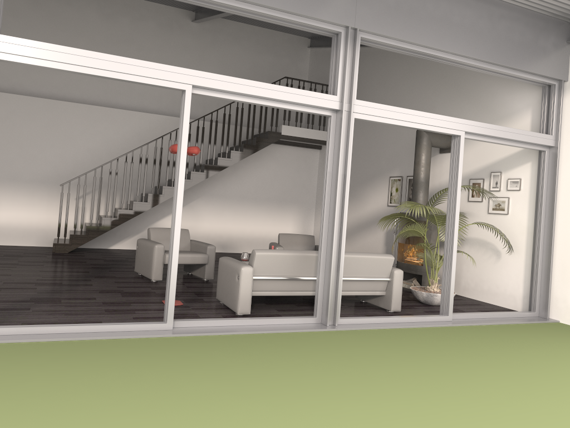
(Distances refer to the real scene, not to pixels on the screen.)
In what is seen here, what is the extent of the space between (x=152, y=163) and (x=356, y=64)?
6866 mm

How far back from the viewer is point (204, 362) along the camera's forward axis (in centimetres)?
364

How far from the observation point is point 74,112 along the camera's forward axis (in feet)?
33.6

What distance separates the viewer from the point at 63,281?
6441 mm

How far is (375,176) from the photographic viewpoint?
1018cm

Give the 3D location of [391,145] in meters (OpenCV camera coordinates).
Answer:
(2.10, -0.98, 9.77)

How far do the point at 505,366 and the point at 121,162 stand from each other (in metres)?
8.71

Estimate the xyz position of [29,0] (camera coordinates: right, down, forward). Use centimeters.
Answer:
(-558, -424, 1078)

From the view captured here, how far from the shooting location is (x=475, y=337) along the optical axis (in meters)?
5.06

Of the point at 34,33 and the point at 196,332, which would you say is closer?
the point at 196,332

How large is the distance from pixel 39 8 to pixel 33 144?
3.24 m

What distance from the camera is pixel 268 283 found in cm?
539

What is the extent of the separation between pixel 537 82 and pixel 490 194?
1.78 meters

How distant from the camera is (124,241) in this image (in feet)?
35.0

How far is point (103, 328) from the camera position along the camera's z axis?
4165 mm

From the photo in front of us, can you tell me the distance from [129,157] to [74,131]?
1.21m

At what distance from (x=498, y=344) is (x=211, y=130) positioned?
723 centimetres

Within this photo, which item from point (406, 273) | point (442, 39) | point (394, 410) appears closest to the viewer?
point (394, 410)

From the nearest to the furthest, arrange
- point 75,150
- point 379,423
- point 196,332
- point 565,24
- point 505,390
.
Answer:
point 379,423 < point 505,390 < point 196,332 < point 565,24 < point 75,150

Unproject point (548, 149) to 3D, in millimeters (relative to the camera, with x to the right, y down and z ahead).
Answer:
(3416, -587, 6407)

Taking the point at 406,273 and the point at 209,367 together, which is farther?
the point at 406,273

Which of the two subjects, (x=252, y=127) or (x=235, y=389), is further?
(x=252, y=127)

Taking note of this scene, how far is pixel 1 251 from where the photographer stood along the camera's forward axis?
8890 mm
